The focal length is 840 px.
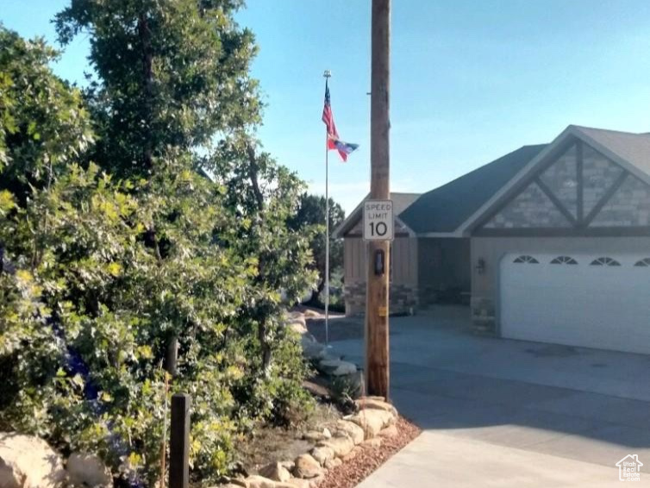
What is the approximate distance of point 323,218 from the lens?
29.7 meters

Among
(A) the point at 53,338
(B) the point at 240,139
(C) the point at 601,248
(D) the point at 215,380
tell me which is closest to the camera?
(A) the point at 53,338

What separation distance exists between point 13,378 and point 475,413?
6.93m

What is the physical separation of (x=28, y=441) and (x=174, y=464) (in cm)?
165

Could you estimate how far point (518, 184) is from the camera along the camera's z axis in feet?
63.4

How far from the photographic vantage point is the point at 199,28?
9.36 metres

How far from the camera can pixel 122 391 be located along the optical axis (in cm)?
696

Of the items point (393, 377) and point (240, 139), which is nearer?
point (240, 139)

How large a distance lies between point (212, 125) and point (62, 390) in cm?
366

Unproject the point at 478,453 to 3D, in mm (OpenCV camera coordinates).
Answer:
(1710, 2346, 9352)

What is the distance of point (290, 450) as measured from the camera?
8.79m

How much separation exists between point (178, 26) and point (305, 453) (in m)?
4.83

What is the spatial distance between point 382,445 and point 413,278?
1737 cm

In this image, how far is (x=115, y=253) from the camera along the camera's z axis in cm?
745

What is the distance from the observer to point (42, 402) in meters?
6.70

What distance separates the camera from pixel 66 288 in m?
7.09

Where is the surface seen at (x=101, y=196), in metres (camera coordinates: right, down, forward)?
(-1.91, -0.41, 7.15)

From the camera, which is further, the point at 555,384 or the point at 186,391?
the point at 555,384

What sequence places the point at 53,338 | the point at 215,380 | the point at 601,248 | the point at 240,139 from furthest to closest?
the point at 601,248 → the point at 240,139 → the point at 215,380 → the point at 53,338

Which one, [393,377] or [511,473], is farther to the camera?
[393,377]

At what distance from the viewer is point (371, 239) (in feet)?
35.2

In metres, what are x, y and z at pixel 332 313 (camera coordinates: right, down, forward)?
(0.25, 2.37, 28.61)

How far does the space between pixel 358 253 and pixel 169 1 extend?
19001 millimetres
